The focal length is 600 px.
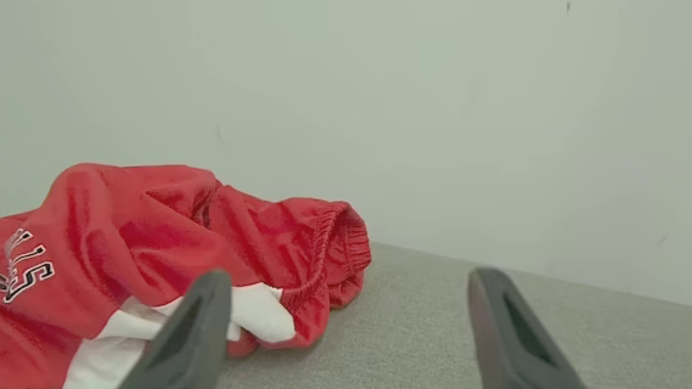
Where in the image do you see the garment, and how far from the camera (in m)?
(97, 282), 0.288 m

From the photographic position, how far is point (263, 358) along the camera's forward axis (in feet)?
1.11

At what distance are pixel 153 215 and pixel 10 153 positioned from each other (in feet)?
2.16

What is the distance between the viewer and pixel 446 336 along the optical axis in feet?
1.24

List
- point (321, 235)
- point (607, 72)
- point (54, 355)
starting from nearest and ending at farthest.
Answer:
point (54, 355), point (321, 235), point (607, 72)

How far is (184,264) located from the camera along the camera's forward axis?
11.99 inches

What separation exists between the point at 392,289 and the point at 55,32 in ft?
2.01

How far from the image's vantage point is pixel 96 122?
0.81 m

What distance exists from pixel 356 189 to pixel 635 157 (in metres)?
0.32

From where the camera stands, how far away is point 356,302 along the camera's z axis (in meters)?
0.41

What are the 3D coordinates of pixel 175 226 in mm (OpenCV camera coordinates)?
(-90, 17, 320)

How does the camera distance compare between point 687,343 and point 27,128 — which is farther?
point 27,128

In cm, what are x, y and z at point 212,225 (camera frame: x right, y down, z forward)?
(-8.4, 2.0, 37.8)

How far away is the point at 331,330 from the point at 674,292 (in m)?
0.53

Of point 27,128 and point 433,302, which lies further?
point 27,128

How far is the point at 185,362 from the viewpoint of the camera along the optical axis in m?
0.08

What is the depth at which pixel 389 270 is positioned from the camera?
47.6cm

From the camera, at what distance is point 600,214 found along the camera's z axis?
0.71m
